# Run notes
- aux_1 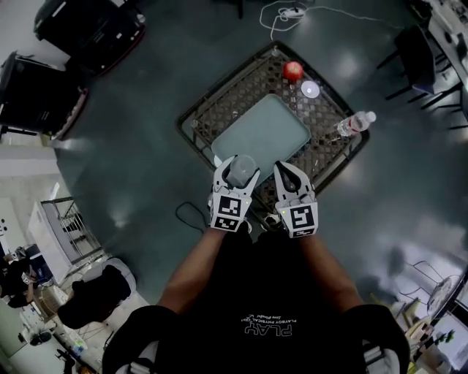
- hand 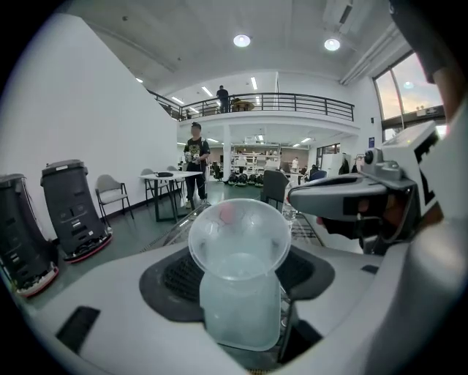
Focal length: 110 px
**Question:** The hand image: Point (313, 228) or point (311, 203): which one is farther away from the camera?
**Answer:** Point (313, 228).

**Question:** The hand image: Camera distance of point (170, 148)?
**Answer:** 9.1 feet.

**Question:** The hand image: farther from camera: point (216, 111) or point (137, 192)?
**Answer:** Point (216, 111).

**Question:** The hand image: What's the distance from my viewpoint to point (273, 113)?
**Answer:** 10.9 feet.

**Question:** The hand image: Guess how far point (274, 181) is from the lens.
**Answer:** 4.6 feet.

